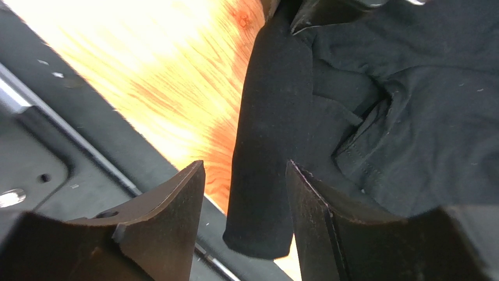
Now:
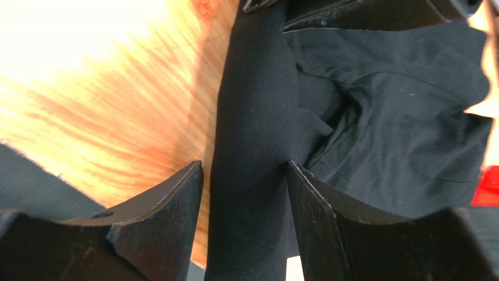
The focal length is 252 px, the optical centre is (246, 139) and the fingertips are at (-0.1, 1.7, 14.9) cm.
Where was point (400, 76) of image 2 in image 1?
[456, 69]
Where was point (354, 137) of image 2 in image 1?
[384, 127]
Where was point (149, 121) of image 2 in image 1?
[199, 103]
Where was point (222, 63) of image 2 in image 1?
[248, 62]
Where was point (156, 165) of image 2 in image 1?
[203, 135]
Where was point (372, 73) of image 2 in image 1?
[412, 67]
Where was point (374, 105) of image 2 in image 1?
[410, 97]
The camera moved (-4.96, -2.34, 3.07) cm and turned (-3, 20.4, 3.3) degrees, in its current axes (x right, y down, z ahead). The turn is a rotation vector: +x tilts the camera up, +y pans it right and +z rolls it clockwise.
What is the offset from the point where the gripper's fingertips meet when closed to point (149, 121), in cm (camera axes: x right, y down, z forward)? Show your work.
Match in image 1: (199, 103)
Lens distortion: small
Without the rotation = (199, 103) rotated by (3, -20.4, -3.3) degrees = (91, 89)
Shift in x = 91 − 149 = -58 px
Pixels from centre = 91 − 246 = -155 px
Depth = (focal length × move right − pixels from centre × move ahead) ÷ shift = (252 × (-4.96) − (-155) × 3.07) ÷ (-58) = (-1249.92 − (-475.85)) ÷ (-58) = -774.07 ÷ (-58) = 13.3 cm
Right of the camera = (x − centre x) × depth ÷ focal length = (149 − 246) × 13.3 ÷ 252 = -5.1 cm
Down from the camera = (y − centre y) × depth ÷ focal length = (121 − 139) × 13.3 ÷ 252 = -1.0 cm
From the fingertips = (right, down, depth) − fingertips = (-5.1, -1.0, 13.3) − (-0.1, 1.7, 14.9) = (-5.0, -2.7, -1.6) cm
Between the fingers? no
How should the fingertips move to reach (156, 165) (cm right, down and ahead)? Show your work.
Match in image 1: (203, 135)
Lens distortion: small
Without the rotation = (203, 135) rotated by (3, -20.4, -3.3) degrees = (99, 126)
Shift in x = 99 − 156 = -57 px
Pixels from centre = 99 − 246 = -147 px
Depth = (focal length × move right − pixels from centre × move ahead) ÷ shift = (252 × (-4.96) − (-147) × 3.07) ÷ (-57) = (-1249.92 − (-451.29)) ÷ (-57) = -798.63 ÷ (-57) = 14.0 cm
Right of the camera = (x − centre x) × depth ÷ focal length = (156 − 246) × 14.0 ÷ 252 = -5.0 cm
Down from the camera = (y − centre y) × depth ÷ focal length = (165 − 139) × 14.0 ÷ 252 = 1.4 cm
From the fingertips = (right, down, depth) − fingertips = (-5.0, 1.4, 14.0) − (-0.1, 1.7, 14.9) = (-4.9, -0.3, -0.9) cm
Between the fingers? maybe
